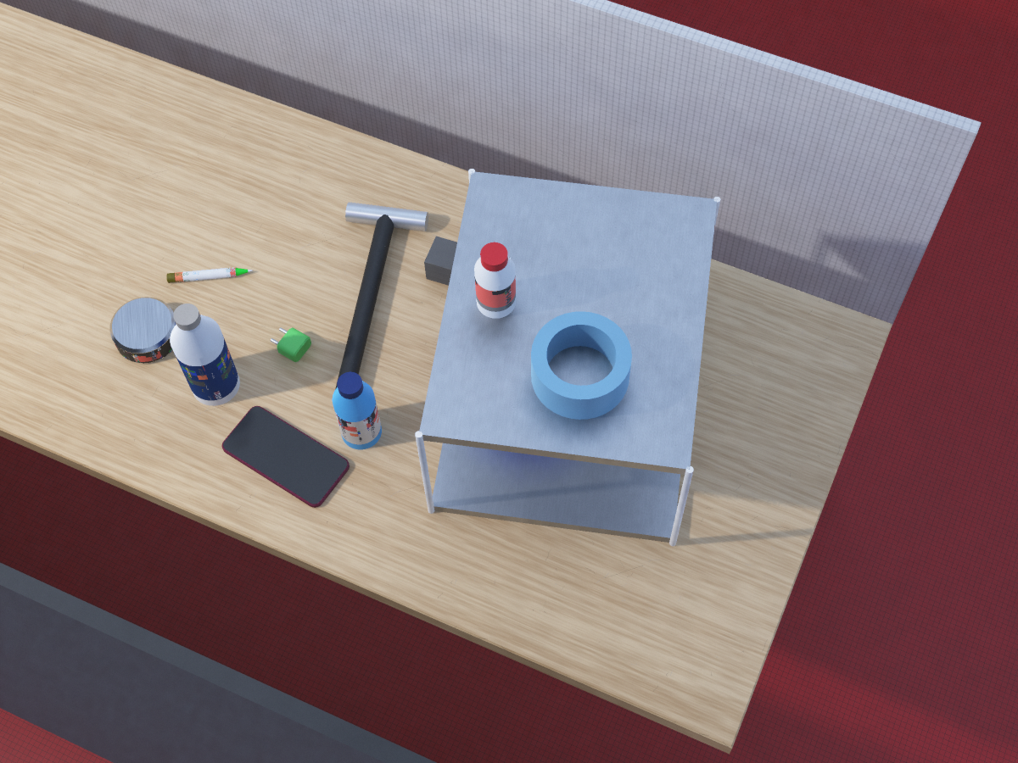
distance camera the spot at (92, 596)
Approximately 9 ft
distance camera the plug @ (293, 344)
Approximately 6 ft
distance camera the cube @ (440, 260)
Approximately 6 ft
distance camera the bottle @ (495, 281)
Approximately 5 ft
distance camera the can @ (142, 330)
Approximately 6 ft
